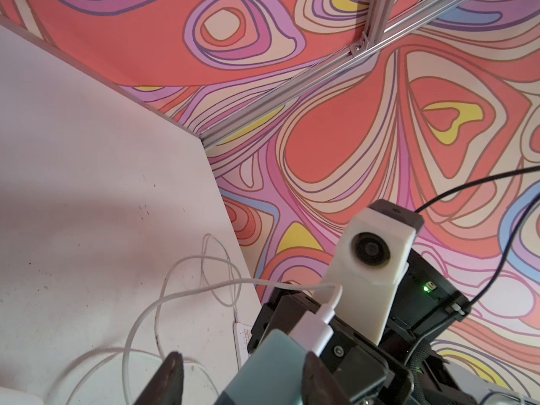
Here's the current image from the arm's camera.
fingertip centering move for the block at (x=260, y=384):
right by 0.8 cm, down by 0.8 cm
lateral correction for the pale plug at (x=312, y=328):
right
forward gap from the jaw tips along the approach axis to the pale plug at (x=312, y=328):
2.0 cm
